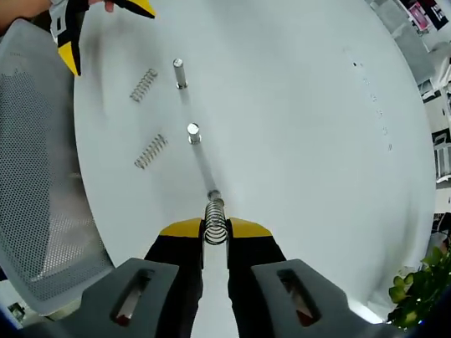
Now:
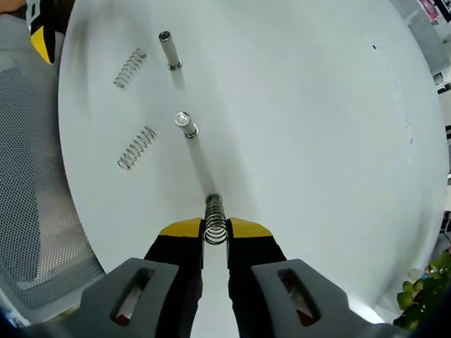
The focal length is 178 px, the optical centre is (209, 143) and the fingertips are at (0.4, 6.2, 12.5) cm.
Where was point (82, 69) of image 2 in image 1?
[97, 79]
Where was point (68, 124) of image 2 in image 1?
[84, 130]
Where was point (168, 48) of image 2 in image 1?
[179, 71]
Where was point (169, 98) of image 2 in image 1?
[177, 111]
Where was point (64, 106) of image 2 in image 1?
[80, 113]
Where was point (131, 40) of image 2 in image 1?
[144, 60]
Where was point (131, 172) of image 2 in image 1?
[145, 174]
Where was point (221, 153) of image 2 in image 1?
[221, 161]
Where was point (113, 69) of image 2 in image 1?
[127, 83]
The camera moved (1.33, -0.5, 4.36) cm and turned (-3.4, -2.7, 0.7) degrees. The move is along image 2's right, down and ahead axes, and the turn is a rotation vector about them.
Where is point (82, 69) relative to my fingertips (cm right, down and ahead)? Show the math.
Same point in image 1: (97, 79)
Lens distortion: too large to triangulate
Depth by eye: about 19.7 cm
Right of the camera: about -18.9 cm
Down from the camera: about -11.1 cm
Offset = (right, down, depth) - fingertips = (-18.9, -11.1, 19.7) - (0.4, 6.2, 12.5) = (-19.3, -17.3, 7.2) cm
If I closed now, would that point be between the fingertips? no
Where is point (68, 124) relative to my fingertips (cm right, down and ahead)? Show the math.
Same point in image 1: (84, 130)
Lens distortion: too large to triangulate
Depth by eye: about 18.8 cm
Right of the camera: about -19.6 cm
Down from the camera: about -2.7 cm
Offset = (right, down, depth) - fingertips = (-19.6, -2.7, 18.8) - (0.4, 6.2, 12.5) = (-20.0, -8.9, 6.3) cm
If I closed now, would that point be between the fingertips? no
